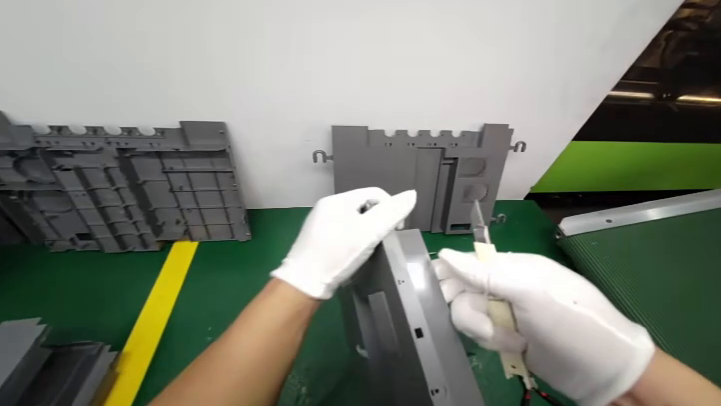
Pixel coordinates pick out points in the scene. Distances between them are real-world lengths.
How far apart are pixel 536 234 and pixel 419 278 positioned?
2.311ft

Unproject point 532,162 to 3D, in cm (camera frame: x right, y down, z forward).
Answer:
(44.7, -13.8, 76.8)

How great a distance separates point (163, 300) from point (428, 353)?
0.637m

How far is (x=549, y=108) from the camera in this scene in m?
0.613

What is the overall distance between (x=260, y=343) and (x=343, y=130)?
503mm

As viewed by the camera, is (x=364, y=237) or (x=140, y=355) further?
(x=140, y=355)

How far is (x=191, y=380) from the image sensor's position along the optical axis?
235 millimetres

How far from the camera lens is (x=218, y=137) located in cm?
62.2

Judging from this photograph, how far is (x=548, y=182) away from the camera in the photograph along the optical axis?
123.4cm

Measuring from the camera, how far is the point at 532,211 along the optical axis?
0.918 metres

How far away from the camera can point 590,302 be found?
6.38 inches

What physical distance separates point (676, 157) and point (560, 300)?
1.524 metres

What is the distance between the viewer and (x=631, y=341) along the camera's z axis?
146 millimetres

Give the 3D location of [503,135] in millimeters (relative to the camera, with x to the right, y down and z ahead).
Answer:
(315, -197, 658)

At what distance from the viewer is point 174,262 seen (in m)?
0.745

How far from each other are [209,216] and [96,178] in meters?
0.205

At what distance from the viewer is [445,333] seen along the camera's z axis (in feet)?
0.716

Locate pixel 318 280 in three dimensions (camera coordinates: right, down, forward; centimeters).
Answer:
(-3.0, 7.6, 24.8)

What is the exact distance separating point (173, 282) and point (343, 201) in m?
0.597
